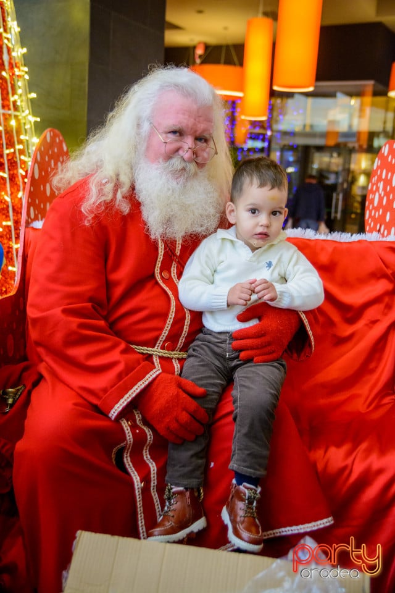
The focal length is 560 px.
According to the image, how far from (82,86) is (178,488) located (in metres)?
4.35

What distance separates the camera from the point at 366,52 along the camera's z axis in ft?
29.1

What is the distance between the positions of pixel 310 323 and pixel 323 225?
6.47 metres

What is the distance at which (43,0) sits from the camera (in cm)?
514

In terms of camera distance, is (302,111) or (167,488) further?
(302,111)

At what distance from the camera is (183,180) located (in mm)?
2049

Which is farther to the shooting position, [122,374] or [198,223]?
[198,223]

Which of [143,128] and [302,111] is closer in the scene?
[143,128]

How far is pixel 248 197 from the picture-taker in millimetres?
1832

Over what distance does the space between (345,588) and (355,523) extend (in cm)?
71

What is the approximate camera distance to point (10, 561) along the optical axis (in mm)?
1669

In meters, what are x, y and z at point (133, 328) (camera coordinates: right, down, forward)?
(-0.22, 0.11, 1.89)

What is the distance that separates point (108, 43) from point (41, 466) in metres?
4.64

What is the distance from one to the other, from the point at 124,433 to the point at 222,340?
433mm

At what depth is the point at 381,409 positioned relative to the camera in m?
2.13

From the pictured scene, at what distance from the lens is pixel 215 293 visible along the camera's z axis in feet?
5.90

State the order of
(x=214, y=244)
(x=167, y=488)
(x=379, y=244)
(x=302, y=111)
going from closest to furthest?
(x=167, y=488) → (x=214, y=244) → (x=379, y=244) → (x=302, y=111)

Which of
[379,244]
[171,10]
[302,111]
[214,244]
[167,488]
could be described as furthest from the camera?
[302,111]

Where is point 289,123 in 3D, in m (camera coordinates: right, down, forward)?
(1.74, -3.25, 10.56)

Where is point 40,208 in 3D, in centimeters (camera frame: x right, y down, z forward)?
(-68, -38, 245)

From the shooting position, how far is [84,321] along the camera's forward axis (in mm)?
1736

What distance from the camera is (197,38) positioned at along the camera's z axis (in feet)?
33.6

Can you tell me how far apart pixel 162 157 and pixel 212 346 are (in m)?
0.71
